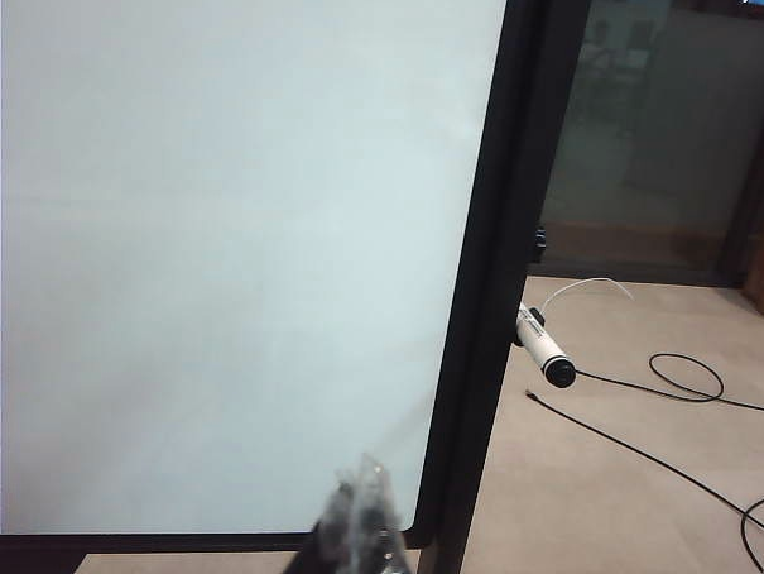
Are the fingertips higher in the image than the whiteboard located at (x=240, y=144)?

no

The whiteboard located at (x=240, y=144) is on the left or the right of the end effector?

left

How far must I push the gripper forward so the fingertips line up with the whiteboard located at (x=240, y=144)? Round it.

21 cm

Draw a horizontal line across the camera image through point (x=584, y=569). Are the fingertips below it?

no

